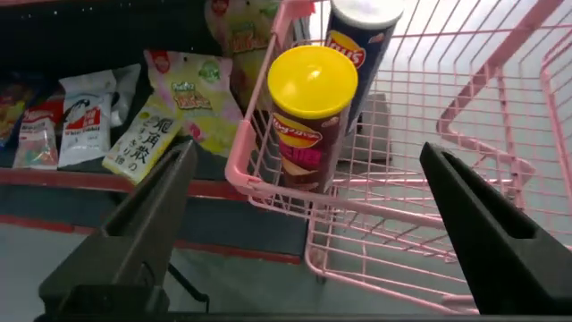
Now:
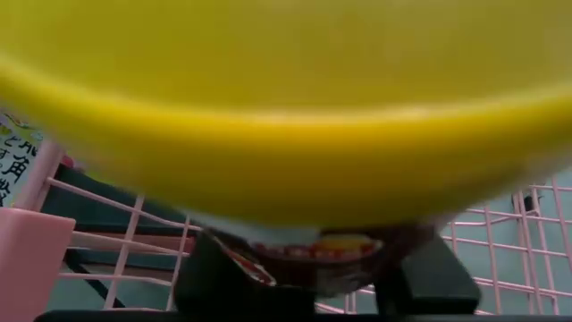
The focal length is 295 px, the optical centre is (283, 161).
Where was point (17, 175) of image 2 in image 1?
[153, 144]
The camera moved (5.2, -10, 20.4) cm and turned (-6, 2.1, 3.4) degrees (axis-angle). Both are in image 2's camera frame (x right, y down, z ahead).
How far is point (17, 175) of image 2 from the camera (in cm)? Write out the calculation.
In image 1: (153, 144)
Lens distortion: small
With the camera's turn undone = (153, 144) rotated by (6, -2.1, -3.4) degrees = (137, 120)
Disparity in x = 137 - 17 = 120 px
Pixels from centre = 137 - 283 = -146 px
Depth = (focal length · move right - pixels from centre · move ahead) / disparity = (295 · 5.2 - (-146) · 20.4) / 120 = (1534 - (-2978.4)) / 120 = 4512.4 / 120 = 37.6 cm
